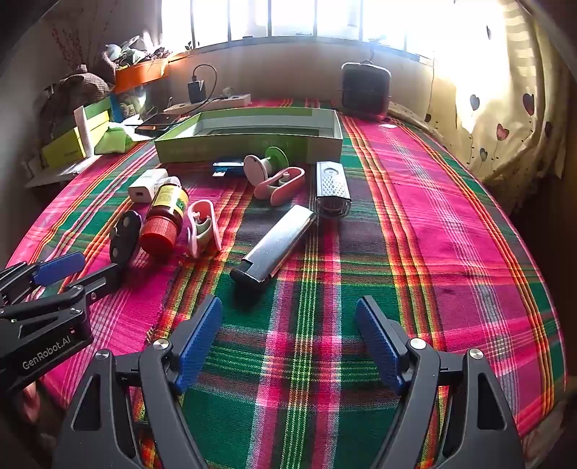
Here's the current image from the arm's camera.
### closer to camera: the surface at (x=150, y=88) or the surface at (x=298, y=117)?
the surface at (x=298, y=117)

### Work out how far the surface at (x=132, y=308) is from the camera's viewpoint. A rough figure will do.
around 12 centimeters

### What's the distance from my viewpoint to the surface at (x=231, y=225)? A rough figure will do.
around 17 centimeters

